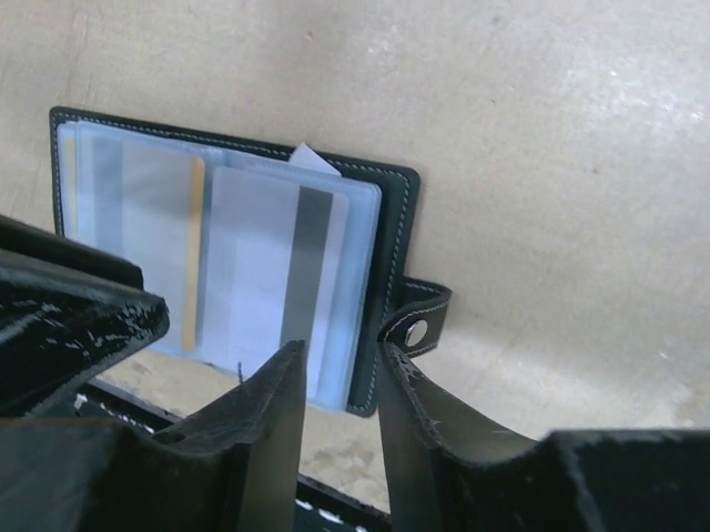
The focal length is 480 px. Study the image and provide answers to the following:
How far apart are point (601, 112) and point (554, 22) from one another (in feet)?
0.10

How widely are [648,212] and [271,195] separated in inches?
4.98

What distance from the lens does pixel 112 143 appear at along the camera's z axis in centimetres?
18.3

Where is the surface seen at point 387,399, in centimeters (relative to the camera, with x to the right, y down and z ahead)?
(0.7, 3.1, 11.0)

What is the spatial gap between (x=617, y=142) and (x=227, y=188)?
0.13 metres

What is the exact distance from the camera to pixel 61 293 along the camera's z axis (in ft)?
0.37

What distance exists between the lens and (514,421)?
7.42 inches

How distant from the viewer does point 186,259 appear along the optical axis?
19.5cm

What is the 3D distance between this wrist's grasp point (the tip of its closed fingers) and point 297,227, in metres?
0.05

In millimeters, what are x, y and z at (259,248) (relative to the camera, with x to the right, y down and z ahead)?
(-37, -7, 185)

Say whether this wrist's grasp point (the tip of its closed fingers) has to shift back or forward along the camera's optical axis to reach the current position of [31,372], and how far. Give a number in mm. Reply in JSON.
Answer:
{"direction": "back", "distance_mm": 33}

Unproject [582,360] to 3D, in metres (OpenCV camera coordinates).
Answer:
(0.082, 0.034, 0.174)

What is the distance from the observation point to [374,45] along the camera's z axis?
0.16 meters

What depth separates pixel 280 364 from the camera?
11.8 centimetres

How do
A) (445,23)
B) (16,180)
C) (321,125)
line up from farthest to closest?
(16,180) → (321,125) → (445,23)

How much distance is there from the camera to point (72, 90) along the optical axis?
0.20 metres

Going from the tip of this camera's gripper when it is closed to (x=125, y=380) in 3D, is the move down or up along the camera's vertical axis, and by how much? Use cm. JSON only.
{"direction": "down", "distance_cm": 3.0}

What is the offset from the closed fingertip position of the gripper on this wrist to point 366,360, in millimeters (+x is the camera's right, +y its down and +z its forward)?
(9, 9, 40)

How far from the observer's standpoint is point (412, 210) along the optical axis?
17.0 centimetres

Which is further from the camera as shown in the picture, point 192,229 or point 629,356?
point 192,229

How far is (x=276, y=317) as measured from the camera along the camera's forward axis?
0.19m

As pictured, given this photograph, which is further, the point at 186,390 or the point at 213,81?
the point at 186,390

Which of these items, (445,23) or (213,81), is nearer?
(445,23)

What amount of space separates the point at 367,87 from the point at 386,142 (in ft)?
0.07

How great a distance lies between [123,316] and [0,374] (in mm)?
30

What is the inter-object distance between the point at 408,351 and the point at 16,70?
0.666 ft

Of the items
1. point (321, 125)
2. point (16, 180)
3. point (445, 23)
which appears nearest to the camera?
point (445, 23)
